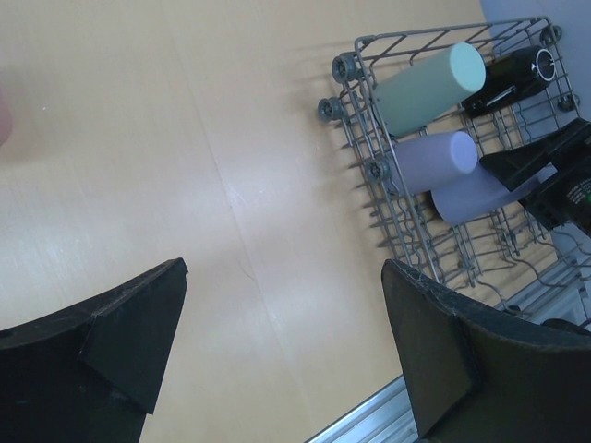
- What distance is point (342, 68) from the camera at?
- 40.8 centimeters
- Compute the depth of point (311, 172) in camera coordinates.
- 46.8 centimeters
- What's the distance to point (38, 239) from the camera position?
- 32.9 centimeters
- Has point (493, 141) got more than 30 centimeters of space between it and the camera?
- yes
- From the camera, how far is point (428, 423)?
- 10.2 centimeters
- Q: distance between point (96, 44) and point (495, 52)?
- 66.9 centimeters
